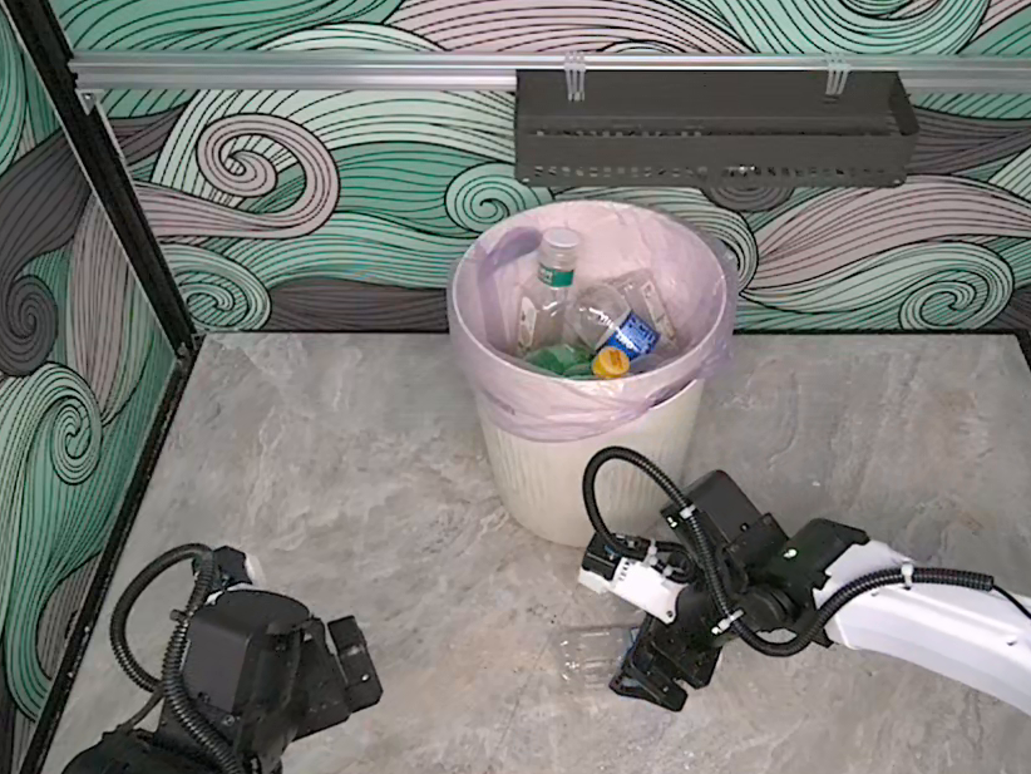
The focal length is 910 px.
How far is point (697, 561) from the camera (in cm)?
71.9
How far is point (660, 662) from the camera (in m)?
0.759
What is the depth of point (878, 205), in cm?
112.3
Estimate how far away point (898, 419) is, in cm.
114.5
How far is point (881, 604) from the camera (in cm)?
57.8
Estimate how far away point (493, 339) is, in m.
0.992
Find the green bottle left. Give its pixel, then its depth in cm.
(566, 360), 92.1 cm
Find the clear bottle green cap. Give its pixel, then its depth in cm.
(552, 321), 97.1 cm
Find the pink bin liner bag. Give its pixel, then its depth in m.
(499, 260), 0.941 m
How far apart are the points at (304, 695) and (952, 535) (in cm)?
73.7
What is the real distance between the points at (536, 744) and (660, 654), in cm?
20.6
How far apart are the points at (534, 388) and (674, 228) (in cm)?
25.0
